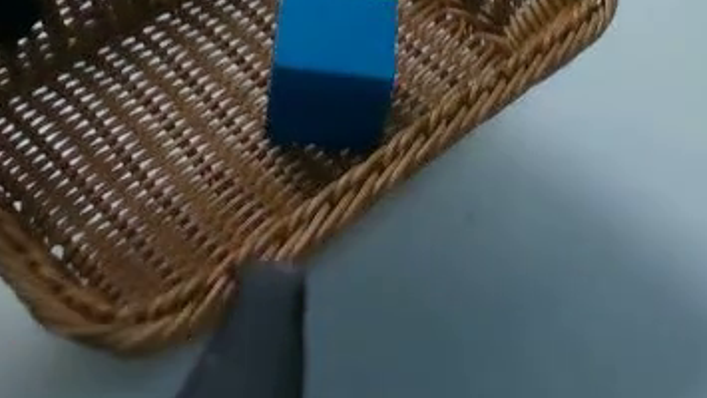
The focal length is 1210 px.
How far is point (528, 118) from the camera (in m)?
0.65
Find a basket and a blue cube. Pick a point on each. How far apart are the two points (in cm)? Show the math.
Basket: at (100, 154), depth ≈ 56.3 cm
Blue cube: at (335, 34), depth ≈ 53.5 cm
Offset in the image plane ≈ 12.1 cm
Depth offset = 56.3 − 53.5 = 2.8 cm
Distance = √(offset in the image plane² + depth offset²) = √(12.1² + 2.8²) = 12.4 cm
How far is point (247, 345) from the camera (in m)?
0.10
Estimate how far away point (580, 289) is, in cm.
58.0
